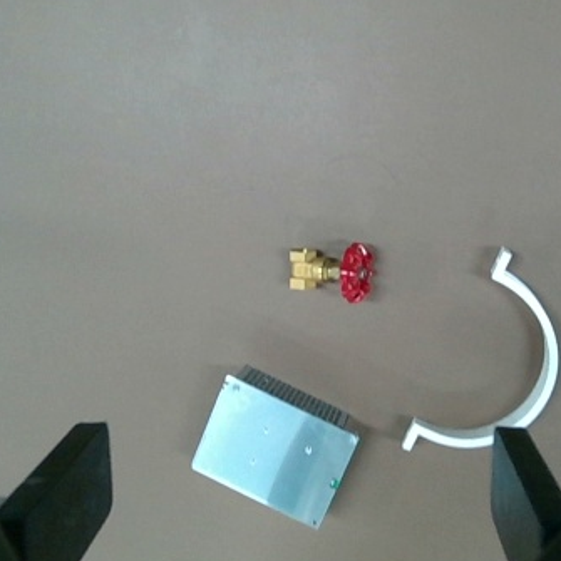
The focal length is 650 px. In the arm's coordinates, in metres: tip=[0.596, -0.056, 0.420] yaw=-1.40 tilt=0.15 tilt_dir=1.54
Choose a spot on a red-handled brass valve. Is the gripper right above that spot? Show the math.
Red-handled brass valve: pixel (332, 272)
Going straight down, the gripper lands at: (399, 257)
Gap right in the image ≈ -0.058 m
Gap up in the image ≈ -0.010 m
Image right, in the arm's axes = (cos(yaw), sin(yaw)) = (cos(-1.40), sin(-1.40)) = (0.170, -0.985)
Image up, in the arm's axes = (-sin(yaw), cos(yaw)) = (0.985, 0.170)
Move = gap right × image right + gap up × image up = -0.058 × (0.170, -0.985) + (-0.010) × (0.985, 0.170) = (-0.020, 0.055) m
Target = tip + move = (0.596, -0.056) + (-0.020, 0.055) = (0.576, -0.001) m
Distance to move = √((-0.020)² + 0.055²) = 0.059 m
Lined up (within 0.02 m)? 0.059 ≥ 0.02, so no
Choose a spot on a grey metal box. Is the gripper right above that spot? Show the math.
Grey metal box: pixel (278, 451)
Going straight down, the gripper lands at: (399, 257)
Gap right in the image ≈ -0.109 m
Gap up in the image ≈ -0.172 m
Image right, in the arm's axes = (cos(yaw), sin(yaw)) = (cos(-1.40), sin(-1.40)) = (0.170, -0.985)
Image up, in the arm's axes = (-sin(yaw), cos(yaw)) = (0.985, 0.170)
Move = gap right × image right + gap up × image up = -0.109 × (0.170, -0.985) + (-0.172) × (0.985, 0.170) = (-0.188, 0.078) m
Target = tip + move = (0.596, -0.056) + (-0.188, 0.078) = (0.408, 0.022) m
Distance to move = √((-0.188)² + 0.078²) = 0.204 m
Lined up (within 0.02 m)? 0.204 ≥ 0.02, so no
